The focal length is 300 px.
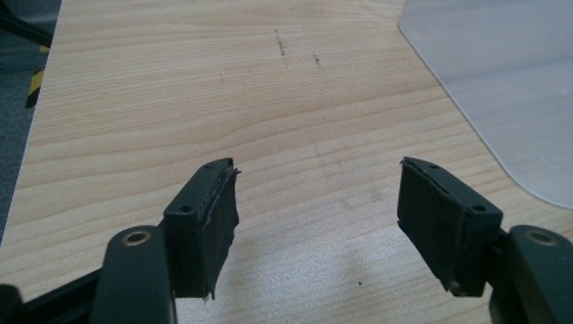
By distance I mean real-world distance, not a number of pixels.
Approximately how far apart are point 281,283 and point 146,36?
212 millimetres

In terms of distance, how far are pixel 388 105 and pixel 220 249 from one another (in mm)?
159

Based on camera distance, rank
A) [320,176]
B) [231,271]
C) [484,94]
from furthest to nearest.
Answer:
[484,94]
[320,176]
[231,271]

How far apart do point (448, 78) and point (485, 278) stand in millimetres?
182

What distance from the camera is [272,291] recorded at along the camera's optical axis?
0.135 meters

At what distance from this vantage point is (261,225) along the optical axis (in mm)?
152

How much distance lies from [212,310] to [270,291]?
1.03 inches

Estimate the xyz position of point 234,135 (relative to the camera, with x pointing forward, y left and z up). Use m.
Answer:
(0.182, 0.032, 0.016)

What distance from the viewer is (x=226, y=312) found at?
0.425ft

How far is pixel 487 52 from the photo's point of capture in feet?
0.759

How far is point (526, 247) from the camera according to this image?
6.0 cm

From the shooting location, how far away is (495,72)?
22.0 cm

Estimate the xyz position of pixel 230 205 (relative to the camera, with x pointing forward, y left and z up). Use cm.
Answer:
(9.3, 1.7, -1.3)

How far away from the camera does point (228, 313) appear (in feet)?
0.425

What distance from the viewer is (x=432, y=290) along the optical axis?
0.137 m

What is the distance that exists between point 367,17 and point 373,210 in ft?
0.596

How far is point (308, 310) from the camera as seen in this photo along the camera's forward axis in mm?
131

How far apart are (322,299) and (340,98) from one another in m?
0.127

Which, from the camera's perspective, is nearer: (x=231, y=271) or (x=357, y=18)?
(x=231, y=271)

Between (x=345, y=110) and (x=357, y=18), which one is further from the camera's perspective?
(x=357, y=18)

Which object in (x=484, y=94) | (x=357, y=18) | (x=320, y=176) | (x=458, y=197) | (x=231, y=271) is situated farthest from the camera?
(x=357, y=18)

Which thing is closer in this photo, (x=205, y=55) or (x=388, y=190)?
(x=388, y=190)

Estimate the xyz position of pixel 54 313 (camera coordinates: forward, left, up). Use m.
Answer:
(0.058, 0.045, -0.030)
